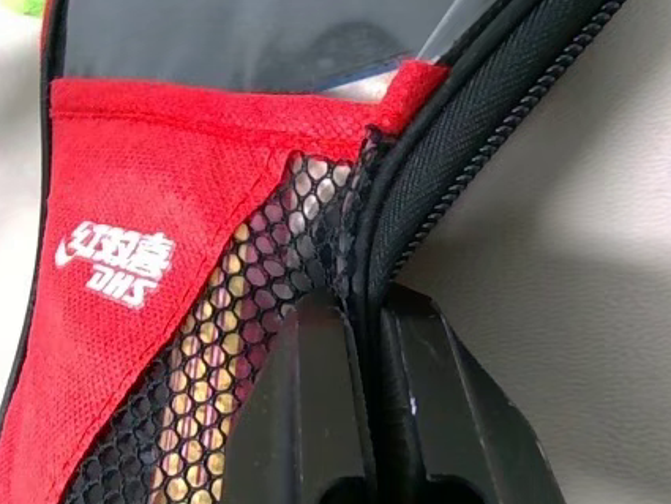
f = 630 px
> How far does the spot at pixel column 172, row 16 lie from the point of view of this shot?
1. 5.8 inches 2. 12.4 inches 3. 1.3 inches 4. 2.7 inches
1.
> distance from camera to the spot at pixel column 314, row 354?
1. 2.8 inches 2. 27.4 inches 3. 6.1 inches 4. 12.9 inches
1.
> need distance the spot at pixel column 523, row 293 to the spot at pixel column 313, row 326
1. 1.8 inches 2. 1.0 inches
1.
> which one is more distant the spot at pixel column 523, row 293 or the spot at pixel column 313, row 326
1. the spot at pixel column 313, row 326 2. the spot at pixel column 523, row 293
2.
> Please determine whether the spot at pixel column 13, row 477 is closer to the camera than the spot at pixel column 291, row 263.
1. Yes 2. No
2.
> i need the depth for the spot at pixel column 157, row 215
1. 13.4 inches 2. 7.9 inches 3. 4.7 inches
3.
